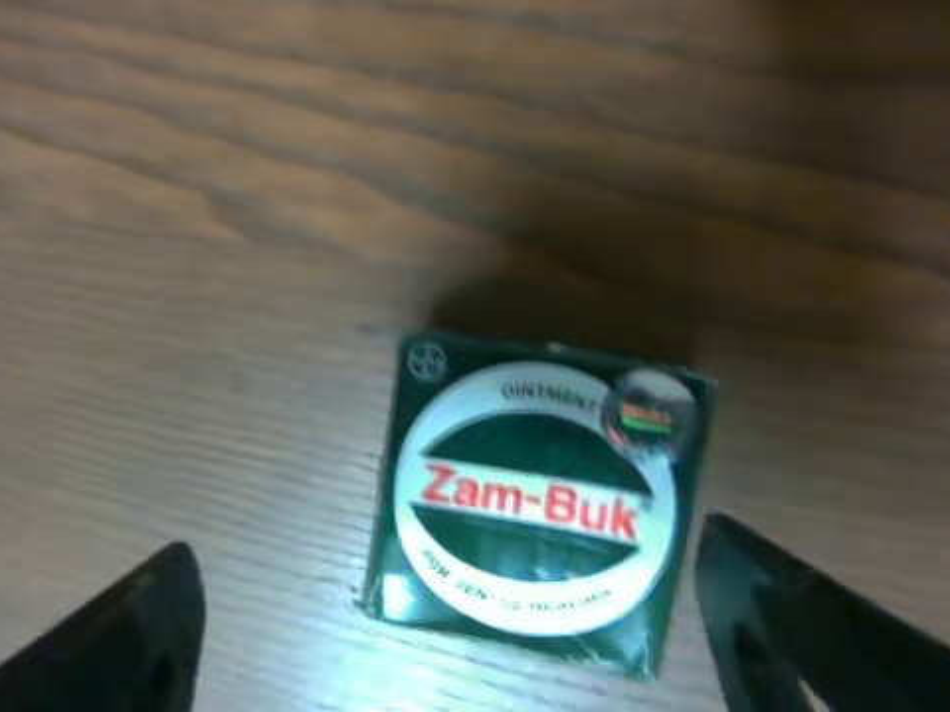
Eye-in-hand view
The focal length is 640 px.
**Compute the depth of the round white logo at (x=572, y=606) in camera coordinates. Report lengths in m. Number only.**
0.127

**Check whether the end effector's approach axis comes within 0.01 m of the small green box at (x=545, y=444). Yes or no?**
no

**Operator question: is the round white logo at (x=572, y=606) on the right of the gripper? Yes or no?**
yes

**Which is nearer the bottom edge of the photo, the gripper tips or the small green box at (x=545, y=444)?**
the gripper tips

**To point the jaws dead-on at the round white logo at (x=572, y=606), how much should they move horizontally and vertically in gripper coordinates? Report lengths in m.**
0.029 right / 0.027 down

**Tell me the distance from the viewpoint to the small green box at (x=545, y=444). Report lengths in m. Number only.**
0.127

